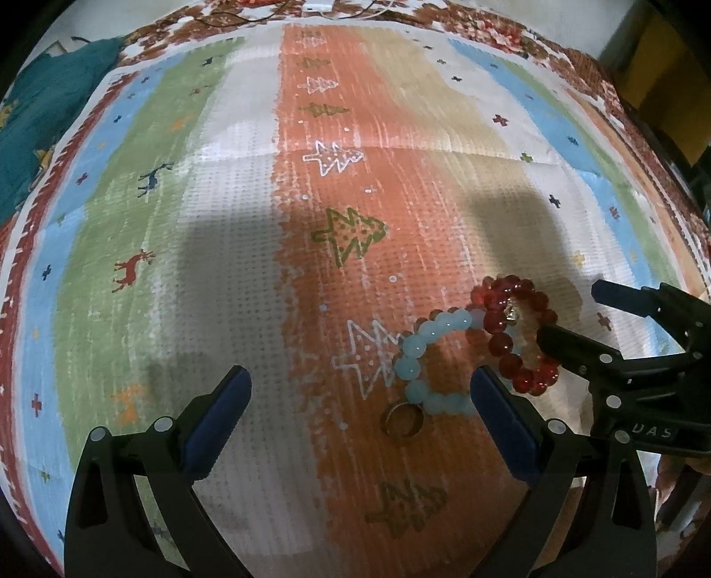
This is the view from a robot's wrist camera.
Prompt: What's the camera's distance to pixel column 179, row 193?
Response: About 15.2 cm

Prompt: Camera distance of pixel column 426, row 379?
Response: About 12.8 cm

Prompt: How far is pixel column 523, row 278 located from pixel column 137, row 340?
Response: About 24.1 cm

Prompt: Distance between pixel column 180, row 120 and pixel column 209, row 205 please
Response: About 14.1 cm

